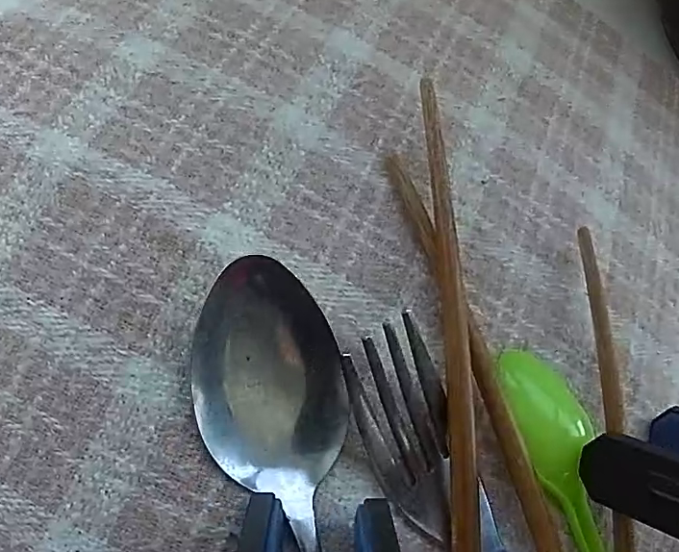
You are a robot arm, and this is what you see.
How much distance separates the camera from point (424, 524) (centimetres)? Roughly 12.9 cm.
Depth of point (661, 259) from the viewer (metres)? 0.189 m, roughly.
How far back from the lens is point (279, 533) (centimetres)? Estimated at 10.2 cm.
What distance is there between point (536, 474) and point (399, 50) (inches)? Straight line: 5.2 in.
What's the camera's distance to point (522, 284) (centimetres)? Around 16.3 cm.
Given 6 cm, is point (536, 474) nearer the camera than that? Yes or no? no
